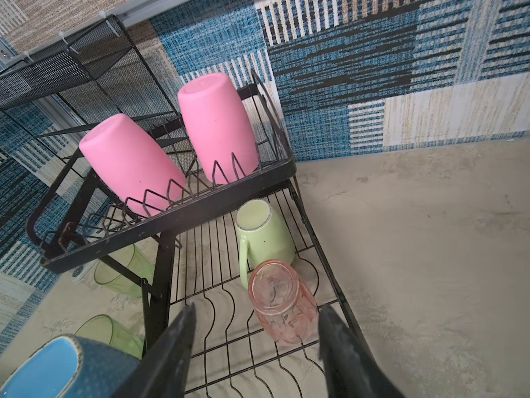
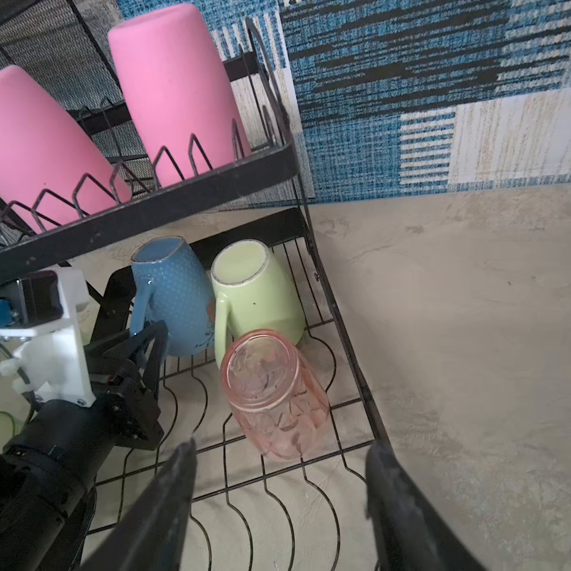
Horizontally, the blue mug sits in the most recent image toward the left.
